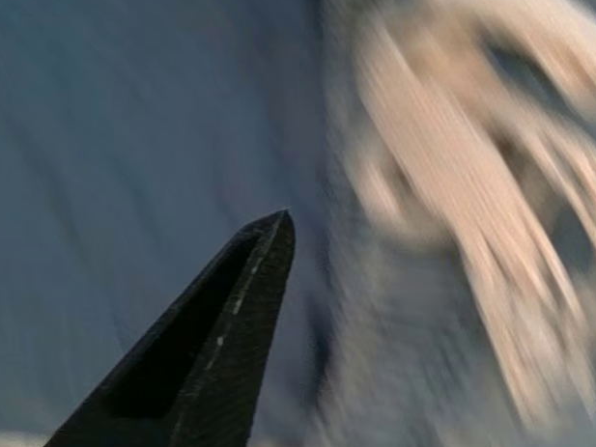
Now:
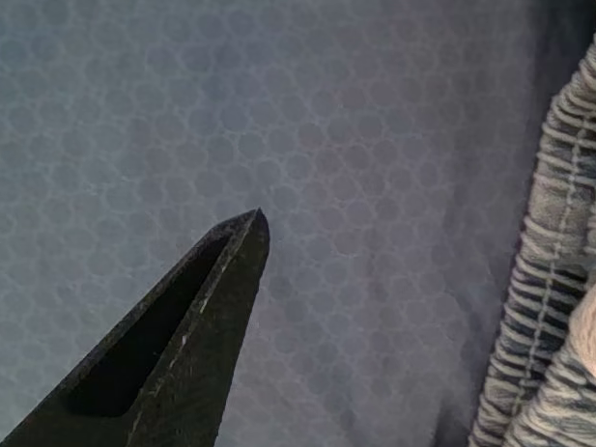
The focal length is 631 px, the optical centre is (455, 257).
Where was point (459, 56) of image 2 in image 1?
[250, 33]
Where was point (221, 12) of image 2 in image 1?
[58, 41]
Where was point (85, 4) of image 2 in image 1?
out of view
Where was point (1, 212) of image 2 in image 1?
out of view
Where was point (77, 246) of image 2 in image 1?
out of view
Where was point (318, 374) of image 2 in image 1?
hidden
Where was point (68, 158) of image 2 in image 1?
out of view
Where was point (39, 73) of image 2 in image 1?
out of view
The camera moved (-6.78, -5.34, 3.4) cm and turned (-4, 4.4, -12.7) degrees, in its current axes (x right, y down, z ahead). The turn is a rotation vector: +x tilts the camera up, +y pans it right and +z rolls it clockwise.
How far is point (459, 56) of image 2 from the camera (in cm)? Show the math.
Same point in image 1: (250, 33)
Lens distortion: small
Corrected for the turn = (250, 33) rotated by (4, -4.4, 12.7) degrees = (251, -72)
Parallax in x = 251 - 459 = -208 px
Pixels from centre = 251 - 455 = -204 px
Depth = (focal length * move right - pixels from centre * move ahead) / parallax = (631 * (-6.78) - (-204) * 3.4) / (-208) = (-4278.18 - (-693.6)) / (-208) = -3584.58 / (-208) = 17.2 cm
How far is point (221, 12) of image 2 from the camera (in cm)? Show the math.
Same point in image 1: (58, 41)
Lens distortion: small
Corrected for the turn = (58, 41) rotated by (4, -4.4, 12.7) degrees = (41, -118)
Parallax in x = 41 - 221 = -180 px
Pixels from centre = 41 - 455 = -414 px
Depth = (focal length * move right - pixels from centre * move ahead) / parallax = (631 * (-6.78) - (-414) * 3.4) / (-180) = (-4278.18 - (-1407.6)) / (-180) = -2870.58 / (-180) = 15.9 cm
